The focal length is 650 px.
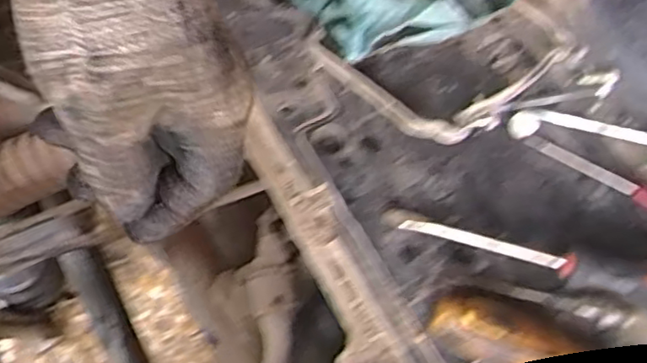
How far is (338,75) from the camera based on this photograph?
1.295 ft

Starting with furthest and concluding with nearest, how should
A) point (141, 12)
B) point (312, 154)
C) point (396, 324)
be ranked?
point (312, 154) > point (396, 324) > point (141, 12)

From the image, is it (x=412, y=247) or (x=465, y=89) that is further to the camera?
(x=465, y=89)

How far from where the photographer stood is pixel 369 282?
351mm

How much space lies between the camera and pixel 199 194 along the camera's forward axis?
0.856 feet

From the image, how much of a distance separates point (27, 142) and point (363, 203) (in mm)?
196

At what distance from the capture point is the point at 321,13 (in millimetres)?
402

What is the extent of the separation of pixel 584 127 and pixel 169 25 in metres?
0.282

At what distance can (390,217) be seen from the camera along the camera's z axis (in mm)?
359

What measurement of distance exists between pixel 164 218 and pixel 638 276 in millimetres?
246

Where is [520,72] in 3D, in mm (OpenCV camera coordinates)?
(130, -72, 426)

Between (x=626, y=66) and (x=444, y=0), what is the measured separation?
5.70 inches

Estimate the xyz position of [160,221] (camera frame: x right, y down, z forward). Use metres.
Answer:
(-0.066, 0.016, 0.266)

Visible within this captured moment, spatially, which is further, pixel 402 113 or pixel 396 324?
pixel 402 113

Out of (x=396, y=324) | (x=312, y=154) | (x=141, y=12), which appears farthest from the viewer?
(x=312, y=154)

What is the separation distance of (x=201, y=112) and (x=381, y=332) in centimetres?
16.7

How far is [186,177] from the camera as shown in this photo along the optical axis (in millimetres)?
258

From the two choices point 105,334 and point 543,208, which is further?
point 105,334

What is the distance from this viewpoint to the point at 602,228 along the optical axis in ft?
1.227

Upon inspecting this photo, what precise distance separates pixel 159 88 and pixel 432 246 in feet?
0.646

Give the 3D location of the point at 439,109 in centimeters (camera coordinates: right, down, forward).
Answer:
(7.2, -4.4, 40.0)

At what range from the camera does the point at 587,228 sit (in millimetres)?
375

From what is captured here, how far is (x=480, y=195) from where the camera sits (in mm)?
379
